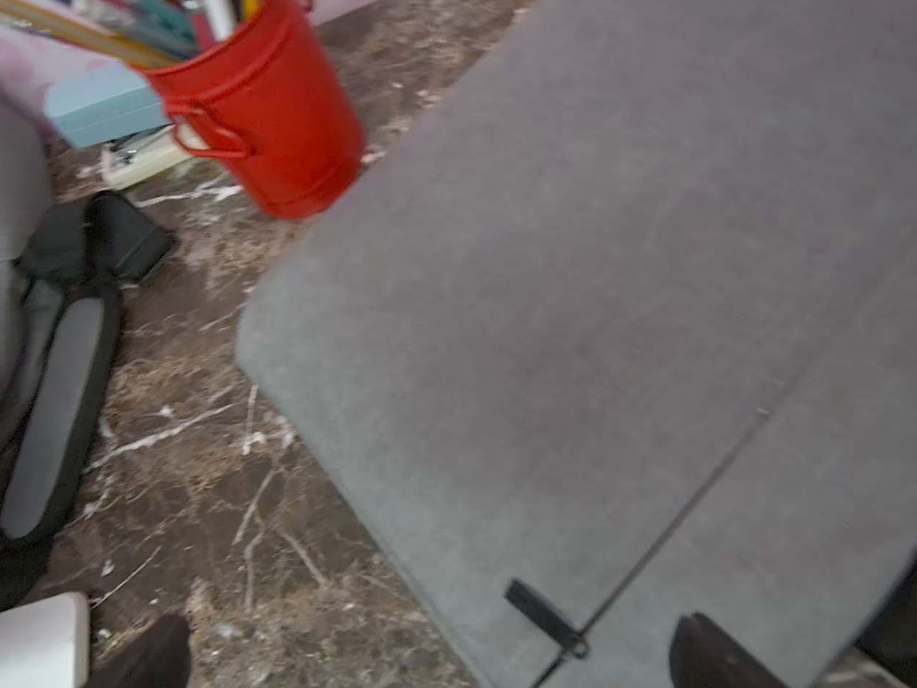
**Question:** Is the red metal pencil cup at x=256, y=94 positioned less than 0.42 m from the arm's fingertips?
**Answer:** yes

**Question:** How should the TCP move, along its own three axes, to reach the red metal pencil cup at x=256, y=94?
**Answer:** left 0.094 m, up 0.090 m, forward 0.229 m

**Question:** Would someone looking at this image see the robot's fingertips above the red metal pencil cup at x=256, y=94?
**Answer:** no

